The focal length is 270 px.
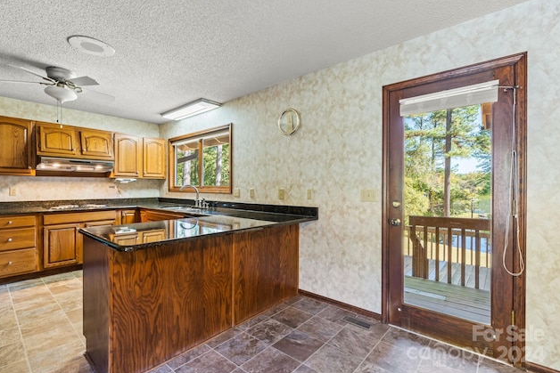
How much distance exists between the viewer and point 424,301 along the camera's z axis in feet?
7.15

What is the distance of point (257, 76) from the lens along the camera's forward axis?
2943 millimetres

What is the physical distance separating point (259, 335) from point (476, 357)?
1.55m

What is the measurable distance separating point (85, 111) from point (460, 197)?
5196 mm

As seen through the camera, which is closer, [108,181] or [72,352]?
[72,352]

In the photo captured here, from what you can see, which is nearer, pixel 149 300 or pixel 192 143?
pixel 149 300

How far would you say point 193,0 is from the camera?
1.75m

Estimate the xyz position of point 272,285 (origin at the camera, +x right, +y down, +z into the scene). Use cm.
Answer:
(-8, 97, 264)

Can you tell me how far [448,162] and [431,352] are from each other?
1.41m

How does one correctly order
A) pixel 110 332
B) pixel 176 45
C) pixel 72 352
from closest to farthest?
pixel 110 332
pixel 72 352
pixel 176 45

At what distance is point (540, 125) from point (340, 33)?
1.51 meters

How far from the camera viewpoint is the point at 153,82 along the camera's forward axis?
307 centimetres

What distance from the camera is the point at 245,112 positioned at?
355 centimetres

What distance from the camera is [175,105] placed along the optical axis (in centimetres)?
392

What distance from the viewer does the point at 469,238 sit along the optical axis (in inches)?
79.2

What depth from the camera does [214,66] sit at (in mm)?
2691

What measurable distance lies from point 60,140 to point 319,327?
4133 mm

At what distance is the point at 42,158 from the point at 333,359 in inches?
166

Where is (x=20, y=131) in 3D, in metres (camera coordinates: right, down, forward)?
(-3.40, -0.72, 3.49)

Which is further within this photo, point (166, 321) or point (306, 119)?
point (306, 119)

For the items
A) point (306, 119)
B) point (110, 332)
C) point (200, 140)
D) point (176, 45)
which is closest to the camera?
point (110, 332)

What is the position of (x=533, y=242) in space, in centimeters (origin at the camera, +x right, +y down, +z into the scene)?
(165, 37, 175)

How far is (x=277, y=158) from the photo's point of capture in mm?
3181
